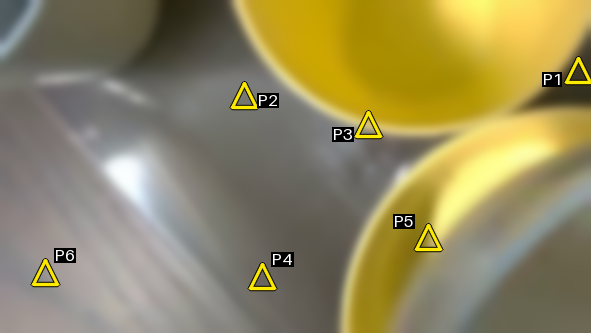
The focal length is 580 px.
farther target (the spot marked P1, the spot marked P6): The spot marked P6.
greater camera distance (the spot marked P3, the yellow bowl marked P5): The yellow bowl marked P5.
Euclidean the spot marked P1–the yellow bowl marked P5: 0.080 metres.
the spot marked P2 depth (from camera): 0.221 metres.
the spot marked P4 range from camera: 0.225 metres.
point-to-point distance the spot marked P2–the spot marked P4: 0.068 metres.
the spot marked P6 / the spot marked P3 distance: 0.172 metres.
